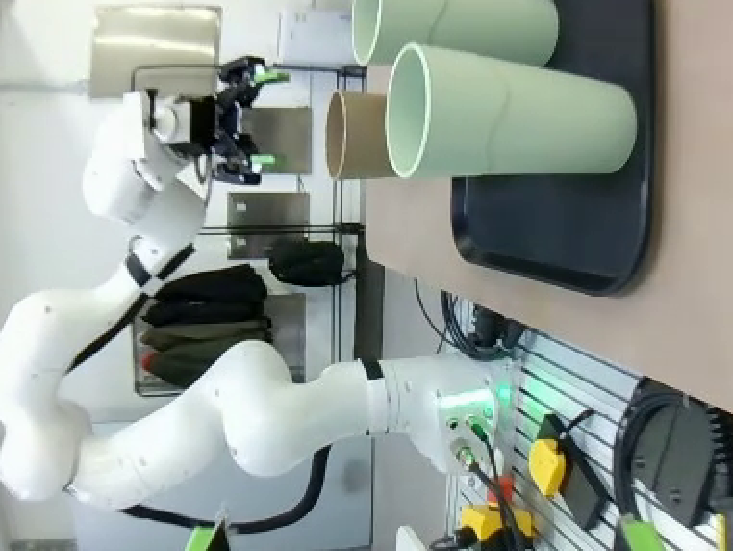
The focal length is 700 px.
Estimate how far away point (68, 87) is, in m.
3.78
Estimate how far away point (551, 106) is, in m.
0.43
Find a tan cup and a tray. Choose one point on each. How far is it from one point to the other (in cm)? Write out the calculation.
Tan cup: at (354, 130), depth ≈ 59.4 cm
Tray: at (574, 232), depth ≈ 54.2 cm
Difference across the image ≈ 20.4 cm
Depth difference = 59.4 - 54.2 = 5.2 cm
Straight-line distance = √(difference across the image² + depth difference²) = √(20.4² + 5.2²) = 21.1 cm
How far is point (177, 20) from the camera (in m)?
3.87
